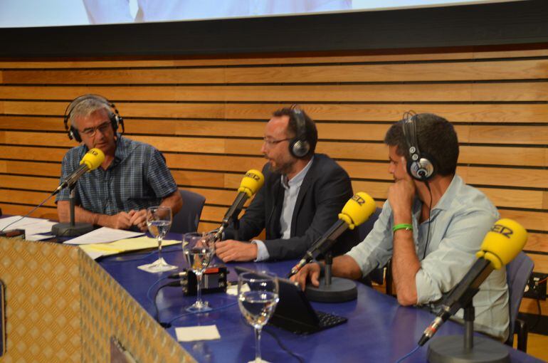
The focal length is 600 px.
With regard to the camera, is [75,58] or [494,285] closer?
[494,285]

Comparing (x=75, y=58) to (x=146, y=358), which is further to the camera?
(x=75, y=58)

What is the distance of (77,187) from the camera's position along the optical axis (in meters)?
3.76

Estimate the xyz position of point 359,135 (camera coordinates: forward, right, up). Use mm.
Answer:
(4492, 642, 346)

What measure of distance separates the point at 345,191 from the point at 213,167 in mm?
2232

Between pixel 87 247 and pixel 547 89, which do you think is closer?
pixel 87 247

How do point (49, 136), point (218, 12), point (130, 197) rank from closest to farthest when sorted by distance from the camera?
point (130, 197), point (218, 12), point (49, 136)

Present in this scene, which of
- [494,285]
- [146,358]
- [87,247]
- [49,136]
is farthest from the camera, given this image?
[49,136]

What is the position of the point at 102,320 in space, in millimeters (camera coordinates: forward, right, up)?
(1989, -574, -465)

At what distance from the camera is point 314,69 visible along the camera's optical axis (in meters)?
4.58

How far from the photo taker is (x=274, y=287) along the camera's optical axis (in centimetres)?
142

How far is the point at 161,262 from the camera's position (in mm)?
2379

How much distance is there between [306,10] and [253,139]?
112 centimetres

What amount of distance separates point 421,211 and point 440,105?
2049 millimetres

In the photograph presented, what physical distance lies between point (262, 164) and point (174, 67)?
1161 millimetres

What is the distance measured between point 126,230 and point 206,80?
7.02 feet

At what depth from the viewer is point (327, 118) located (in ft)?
15.0

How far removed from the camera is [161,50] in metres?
4.92

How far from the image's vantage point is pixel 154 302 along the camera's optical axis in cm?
193

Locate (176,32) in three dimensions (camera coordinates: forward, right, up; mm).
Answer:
(4832, -789, 1210)

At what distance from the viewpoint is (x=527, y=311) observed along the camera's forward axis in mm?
4027

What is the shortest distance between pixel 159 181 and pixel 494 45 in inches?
93.2

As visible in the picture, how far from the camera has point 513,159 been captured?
4.00m
